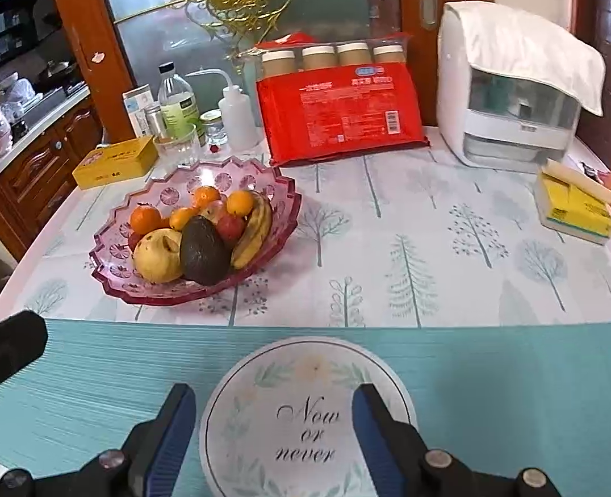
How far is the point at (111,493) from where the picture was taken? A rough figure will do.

0.05 metres

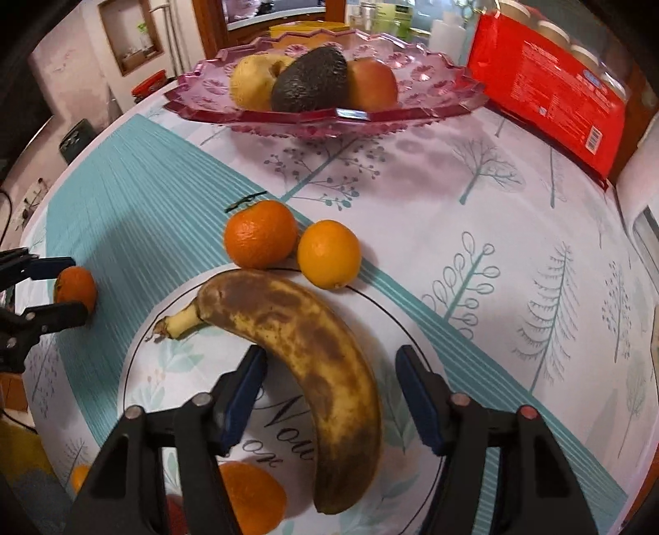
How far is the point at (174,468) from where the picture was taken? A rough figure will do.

0.10 metres

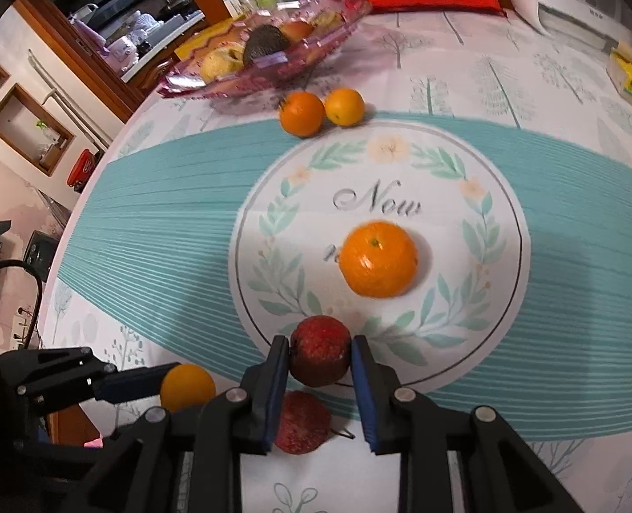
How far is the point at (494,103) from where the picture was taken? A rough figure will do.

0.18 metres

